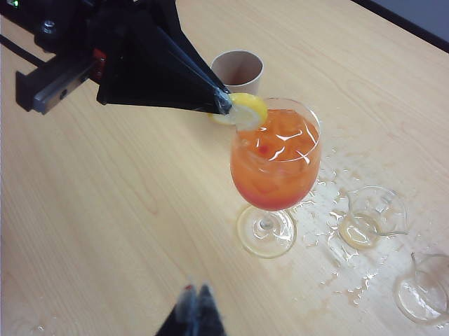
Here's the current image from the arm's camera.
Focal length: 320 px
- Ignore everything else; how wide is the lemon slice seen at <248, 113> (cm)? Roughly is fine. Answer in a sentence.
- The true width of the lemon slice seen at <248, 113> is 3 cm.
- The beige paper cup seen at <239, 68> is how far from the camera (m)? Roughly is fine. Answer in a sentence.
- From the viewpoint of this photo, the beige paper cup seen at <239, 68> is 0.48 m away.
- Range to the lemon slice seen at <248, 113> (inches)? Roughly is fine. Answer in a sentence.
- The distance between the lens and the lemon slice seen at <248, 113> is 9 in.
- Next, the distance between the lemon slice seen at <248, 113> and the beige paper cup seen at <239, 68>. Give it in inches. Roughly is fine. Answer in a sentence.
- The actual distance between the lemon slice seen at <248, 113> and the beige paper cup seen at <239, 68> is close to 11 in.
